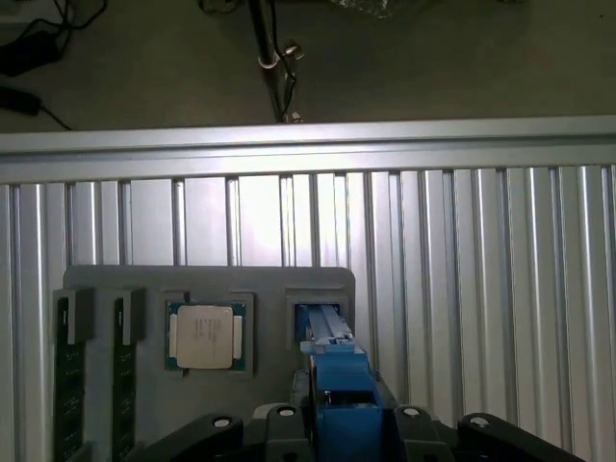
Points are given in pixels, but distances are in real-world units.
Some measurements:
Operator: How far does point (514, 245) sit from point (502, 248)?
Robot: 0.9 centimetres
Operator: How far is point (528, 337) from where the picture was taken?
Robot: Maybe 27.6 centimetres.
Operator: How far off is point (62, 253) from whoever took this picture?
Robot: Its depth is about 27.2 centimetres.
Operator: So how far is point (528, 337) from point (62, 253)?
Robot: About 34.7 centimetres.
Operator: How much distance separates the camera from point (128, 425)?
Robot: The depth is 25.5 centimetres.
Operator: Estimate the camera's range to point (225, 351).
Robot: Roughly 25.3 centimetres.
Operator: Any idea how far point (128, 425) is from point (225, 351)?
Robot: Somewhere around 8.5 centimetres.
Operator: Point (582, 274) is how far from the camera?
Robot: Close to 27.9 centimetres.
